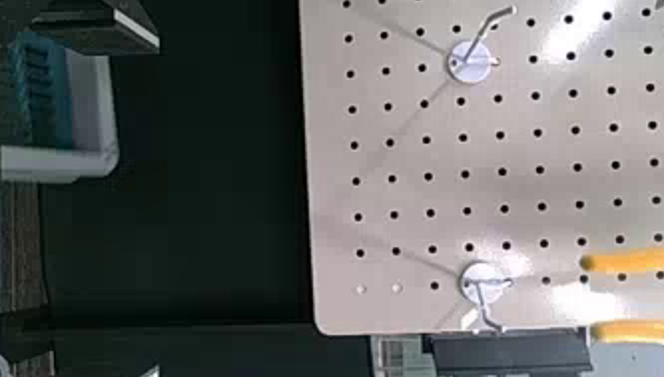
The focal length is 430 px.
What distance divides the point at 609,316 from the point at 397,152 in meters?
0.207

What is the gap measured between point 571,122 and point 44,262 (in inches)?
18.41

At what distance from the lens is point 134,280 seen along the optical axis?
0.397 metres

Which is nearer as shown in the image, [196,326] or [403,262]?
[403,262]

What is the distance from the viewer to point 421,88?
342mm

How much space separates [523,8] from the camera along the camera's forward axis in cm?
33.1

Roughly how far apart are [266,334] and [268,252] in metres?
0.075

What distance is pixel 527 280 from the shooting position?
320 millimetres

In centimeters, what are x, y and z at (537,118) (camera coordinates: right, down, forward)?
(16.0, -5.4, 32.5)

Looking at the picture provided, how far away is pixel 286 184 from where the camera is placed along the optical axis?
0.380 m

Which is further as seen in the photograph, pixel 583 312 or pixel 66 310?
pixel 66 310

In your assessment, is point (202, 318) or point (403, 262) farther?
point (202, 318)

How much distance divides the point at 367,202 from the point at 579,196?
0.164 meters

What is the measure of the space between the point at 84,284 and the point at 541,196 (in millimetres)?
401

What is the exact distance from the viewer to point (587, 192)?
1.037 ft

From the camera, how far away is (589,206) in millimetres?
315

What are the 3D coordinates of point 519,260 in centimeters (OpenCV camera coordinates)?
(14.6, 5.6, 32.2)

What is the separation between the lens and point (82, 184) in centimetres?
40.7

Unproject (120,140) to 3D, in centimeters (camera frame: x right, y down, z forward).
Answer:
(-18.8, -4.2, 40.5)

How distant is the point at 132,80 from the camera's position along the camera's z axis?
0.406m

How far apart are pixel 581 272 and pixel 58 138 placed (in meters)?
0.453
